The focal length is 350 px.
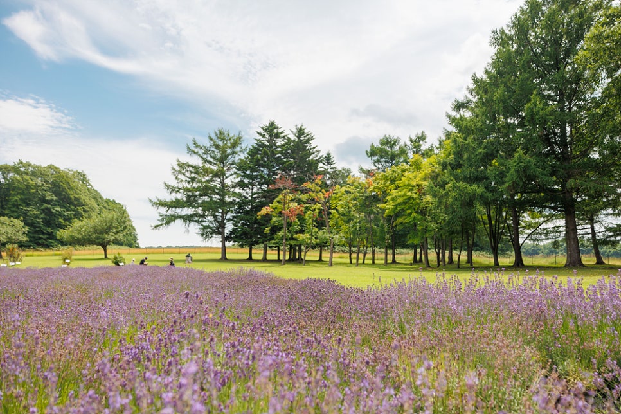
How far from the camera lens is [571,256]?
20.8 m

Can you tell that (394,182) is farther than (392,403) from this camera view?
Yes

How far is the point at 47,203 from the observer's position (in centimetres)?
6009

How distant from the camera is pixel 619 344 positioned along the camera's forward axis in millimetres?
4082

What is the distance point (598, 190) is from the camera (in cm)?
2089

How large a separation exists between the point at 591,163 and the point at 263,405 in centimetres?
2436

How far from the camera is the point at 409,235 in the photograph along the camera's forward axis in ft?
91.9

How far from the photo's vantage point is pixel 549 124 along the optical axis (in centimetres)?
2058

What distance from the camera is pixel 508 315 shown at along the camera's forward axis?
5.03 metres

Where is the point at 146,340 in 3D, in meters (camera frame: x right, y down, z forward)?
(-1.53, 1.24, 3.30)

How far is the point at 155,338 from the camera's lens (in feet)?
11.3

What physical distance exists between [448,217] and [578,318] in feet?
62.5

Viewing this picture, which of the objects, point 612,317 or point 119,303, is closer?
point 612,317

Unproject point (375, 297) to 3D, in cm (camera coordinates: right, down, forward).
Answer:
(122, 170, 659)

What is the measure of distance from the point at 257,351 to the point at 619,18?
81.2 feet

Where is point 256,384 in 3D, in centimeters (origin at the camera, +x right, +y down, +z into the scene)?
(-31, 101, 202)

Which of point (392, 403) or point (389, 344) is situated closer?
point (392, 403)

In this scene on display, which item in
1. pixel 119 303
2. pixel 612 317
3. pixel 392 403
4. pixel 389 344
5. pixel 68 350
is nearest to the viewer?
pixel 392 403

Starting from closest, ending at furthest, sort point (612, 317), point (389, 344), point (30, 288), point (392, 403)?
point (392, 403) → point (389, 344) → point (612, 317) → point (30, 288)

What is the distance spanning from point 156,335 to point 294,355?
188cm

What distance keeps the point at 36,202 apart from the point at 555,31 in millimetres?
71082

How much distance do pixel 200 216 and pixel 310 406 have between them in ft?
126

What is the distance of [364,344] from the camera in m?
4.43
